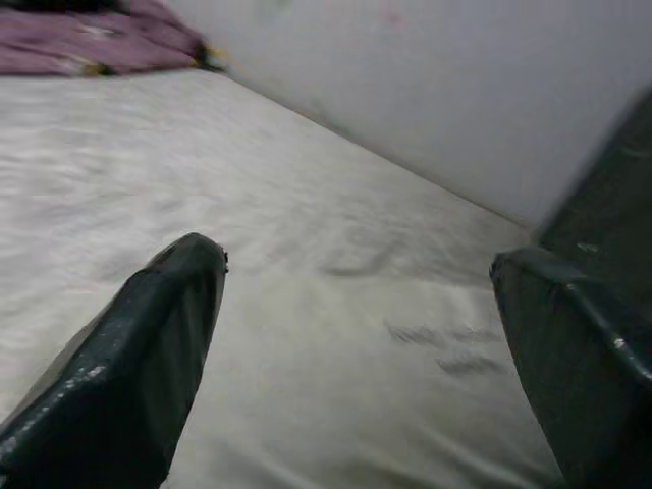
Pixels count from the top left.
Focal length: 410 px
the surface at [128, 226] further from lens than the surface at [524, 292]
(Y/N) Y.
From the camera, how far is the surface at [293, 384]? 14.0 inches.
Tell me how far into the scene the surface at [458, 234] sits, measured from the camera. 43.8 inches.
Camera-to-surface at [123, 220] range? 27.8 inches.
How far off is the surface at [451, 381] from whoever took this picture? 16.4 inches.
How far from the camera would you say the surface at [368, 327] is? 17.1 inches.
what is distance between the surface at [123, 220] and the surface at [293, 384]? 19.6 inches.
